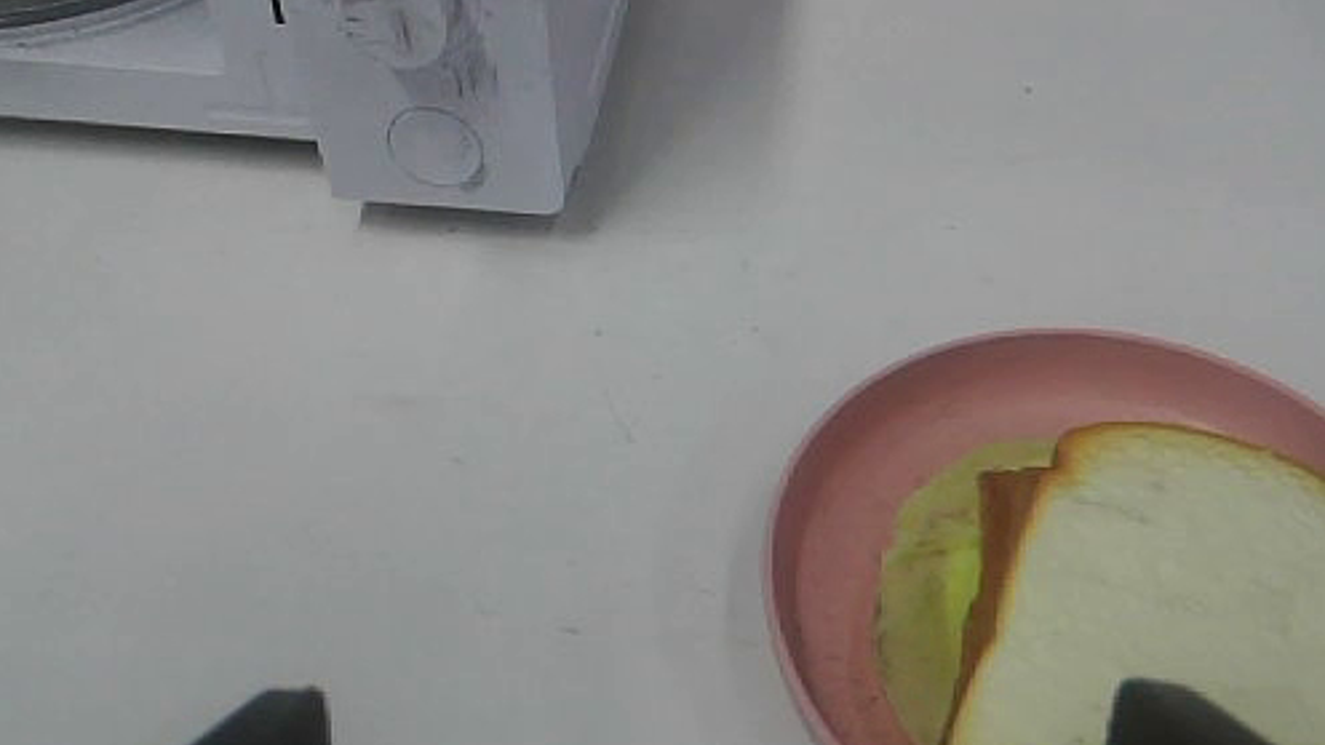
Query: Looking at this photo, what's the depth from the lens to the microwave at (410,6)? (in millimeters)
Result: 437
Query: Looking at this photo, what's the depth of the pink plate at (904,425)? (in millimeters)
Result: 449
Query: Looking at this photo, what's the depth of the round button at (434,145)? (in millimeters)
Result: 499
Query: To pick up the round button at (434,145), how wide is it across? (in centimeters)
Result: 3.6
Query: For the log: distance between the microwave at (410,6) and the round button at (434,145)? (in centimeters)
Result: 7.0
